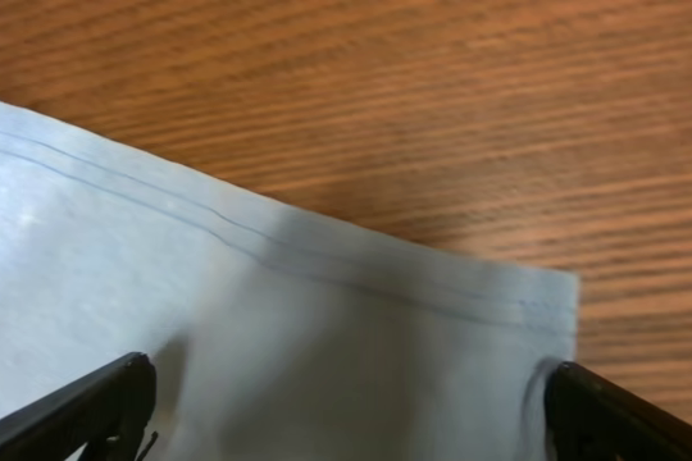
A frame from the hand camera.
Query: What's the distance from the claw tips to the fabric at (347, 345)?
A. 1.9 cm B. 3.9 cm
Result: A
